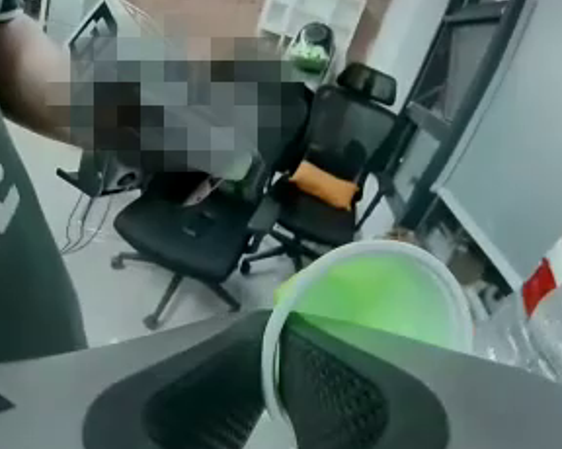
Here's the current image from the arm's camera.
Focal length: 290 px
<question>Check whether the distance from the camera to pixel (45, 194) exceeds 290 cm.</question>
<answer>no</answer>
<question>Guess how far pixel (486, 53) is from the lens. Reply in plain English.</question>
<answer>From the viewpoint of this photo, pixel (486, 53) is 123 cm away.</answer>
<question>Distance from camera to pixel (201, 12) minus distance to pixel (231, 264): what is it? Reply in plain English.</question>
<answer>The extra depth of pixel (201, 12) over pixel (231, 264) is 159 cm.</answer>
